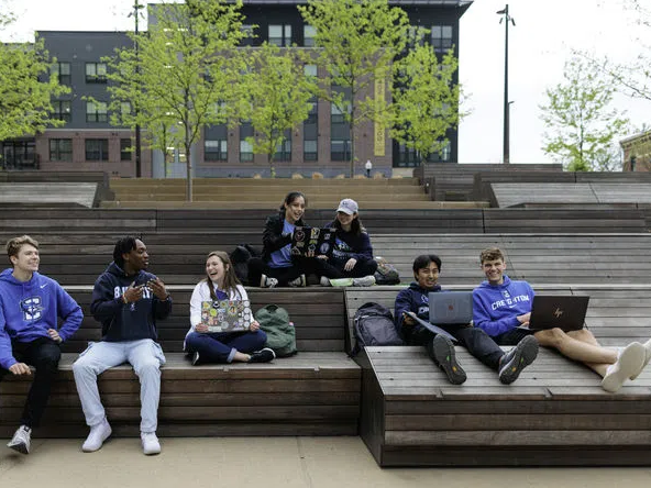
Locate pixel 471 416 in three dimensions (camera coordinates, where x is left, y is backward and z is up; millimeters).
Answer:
(-1027, -4418, -1216)

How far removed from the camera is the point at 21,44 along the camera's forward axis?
25268 millimetres

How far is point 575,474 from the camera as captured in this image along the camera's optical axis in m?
4.49

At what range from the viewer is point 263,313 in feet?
19.5

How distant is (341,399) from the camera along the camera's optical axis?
5193mm

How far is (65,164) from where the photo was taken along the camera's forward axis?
58.3 m

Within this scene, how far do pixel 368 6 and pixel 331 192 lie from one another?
13622 mm

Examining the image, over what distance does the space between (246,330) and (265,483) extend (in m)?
1.62

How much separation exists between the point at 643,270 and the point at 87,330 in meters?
7.78

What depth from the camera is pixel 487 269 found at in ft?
18.8

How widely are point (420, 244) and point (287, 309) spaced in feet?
12.5

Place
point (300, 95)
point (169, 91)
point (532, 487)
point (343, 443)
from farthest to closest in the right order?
point (300, 95), point (169, 91), point (343, 443), point (532, 487)

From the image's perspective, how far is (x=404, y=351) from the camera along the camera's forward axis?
5.07 meters

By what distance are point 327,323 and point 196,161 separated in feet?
183

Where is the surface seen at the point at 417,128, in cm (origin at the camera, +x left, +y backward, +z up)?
(-517, -3539, 655)

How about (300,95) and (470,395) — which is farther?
(300,95)

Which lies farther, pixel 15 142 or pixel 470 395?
pixel 15 142

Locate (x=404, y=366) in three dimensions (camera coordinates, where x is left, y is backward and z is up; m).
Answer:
(-0.60, -4.80, -0.94)

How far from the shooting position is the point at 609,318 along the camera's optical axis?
6574 mm

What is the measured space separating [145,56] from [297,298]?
18.5 metres

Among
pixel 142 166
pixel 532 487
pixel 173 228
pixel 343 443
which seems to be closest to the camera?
pixel 532 487

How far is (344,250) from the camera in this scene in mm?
7214

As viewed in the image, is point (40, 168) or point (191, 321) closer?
point (191, 321)
